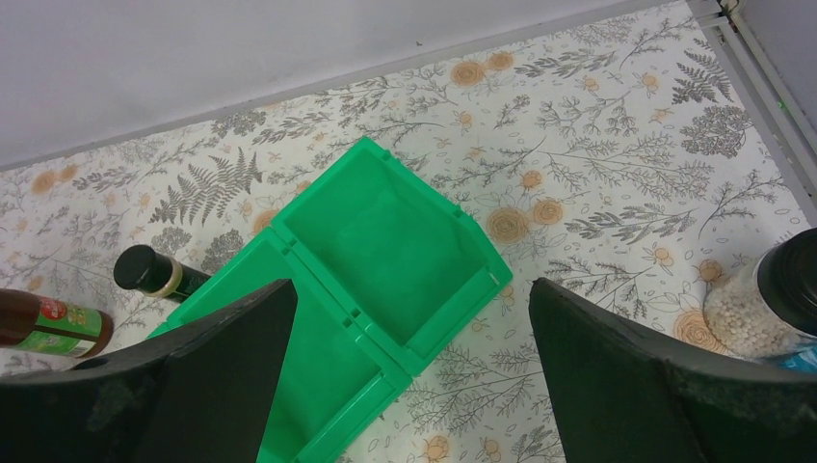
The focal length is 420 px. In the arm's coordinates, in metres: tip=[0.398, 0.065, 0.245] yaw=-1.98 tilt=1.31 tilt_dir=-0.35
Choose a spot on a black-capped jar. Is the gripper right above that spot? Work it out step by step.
Black-capped jar: pixel (148, 272)
Spot straight below the gripper: (477, 370)
Gap right in the picture ≈ -0.264 m
Gap up in the picture ≈ 0.074 m
Picture right, in the arm's axes = (cos(yaw), sin(yaw)) = (cos(-1.98), sin(-1.98)) = (-0.398, -0.917)
Picture up, in the arm's axes = (-sin(yaw), cos(yaw)) = (0.917, -0.398)
Move = gap right × picture right + gap up × picture up = -0.264 × (-0.398, -0.917) + 0.074 × (0.917, -0.398) = (0.173, 0.213) m
New position = tip + move = (0.398, 0.065) + (0.173, 0.213) = (0.571, 0.278) m
Length of the move = √(0.173² + 0.213²) = 0.274 m
Lined up (within 0.02 m)? 0.274 ≥ 0.02, so no
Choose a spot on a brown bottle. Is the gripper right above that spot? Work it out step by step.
Brown bottle: pixel (46, 327)
Spot straight below the gripper: (477, 370)
Gap right in the picture ≈ -0.404 m
Gap up in the picture ≈ 0.040 m
Picture right, in the arm's axes = (cos(yaw), sin(yaw)) = (cos(-1.98), sin(-1.98)) = (-0.398, -0.917)
Picture up, in the arm's axes = (-sin(yaw), cos(yaw)) = (0.917, -0.398)
Move = gap right × picture right + gap up × picture up = -0.404 × (-0.398, -0.917) + 0.040 × (0.917, -0.398) = (0.197, 0.355) m
New position = tip + move = (0.398, 0.065) + (0.197, 0.355) = (0.595, 0.420) m
Length of the move = √(0.197² + 0.355²) = 0.406 m
Lined up (within 0.02 m)? 0.406 ≥ 0.02, so no
